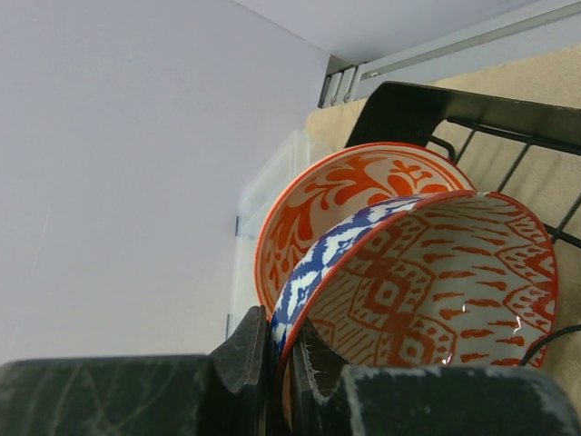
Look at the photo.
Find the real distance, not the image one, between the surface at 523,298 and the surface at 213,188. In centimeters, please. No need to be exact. 35 centimeters
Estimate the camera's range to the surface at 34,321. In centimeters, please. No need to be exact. 40 centimeters
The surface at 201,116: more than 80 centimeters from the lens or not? nope
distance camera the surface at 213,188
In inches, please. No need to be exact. 18 inches
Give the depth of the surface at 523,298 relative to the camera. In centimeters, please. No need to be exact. 15 centimeters
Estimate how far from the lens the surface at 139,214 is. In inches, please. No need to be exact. 17 inches
